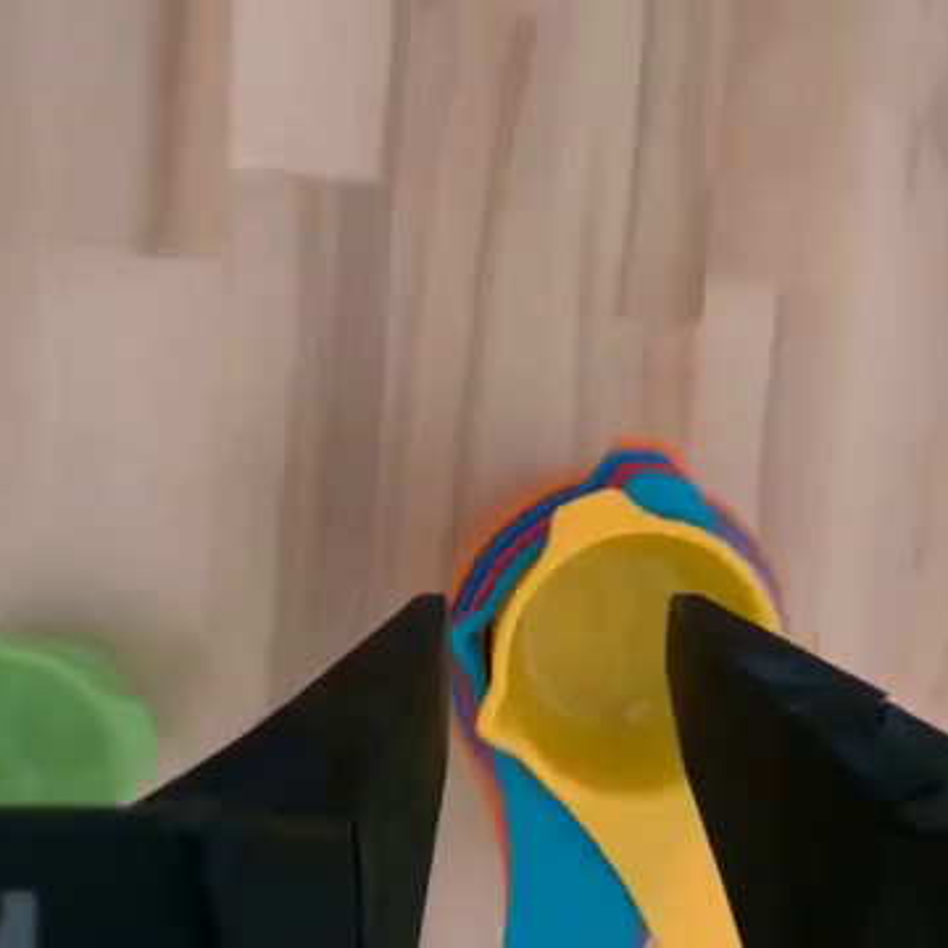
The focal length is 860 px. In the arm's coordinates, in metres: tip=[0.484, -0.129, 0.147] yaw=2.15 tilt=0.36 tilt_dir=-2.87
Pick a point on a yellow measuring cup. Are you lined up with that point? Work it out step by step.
Yellow measuring cup: at (575, 714)
Going straight down, the gripper lands at: (494, 554)
Gap right in the image ~ 0.019 m
Gap up in the image ~ -0.038 m
Image right, in the arm's axes = (cos(yaw), sin(yaw)) = (cos(2.15), sin(2.15)) = (-0.547, 0.837)
Image up, in the arm's axes = (-sin(yaw), cos(yaw)) = (-0.837, -0.547)
Move = gap right * image right + gap up * image up = 0.019 * (-0.547, 0.837) + (-0.038) * (-0.837, -0.547) = (0.021, 0.037) m
Target = tip + move = (0.484, -0.129) + (0.021, 0.037) = (0.505, -0.092) m
Length of the move = sqrt(0.021**2 + 0.037**2) = 0.043 m
Lined up (within 0.02 m)? 0.043 >= 0.02, so no
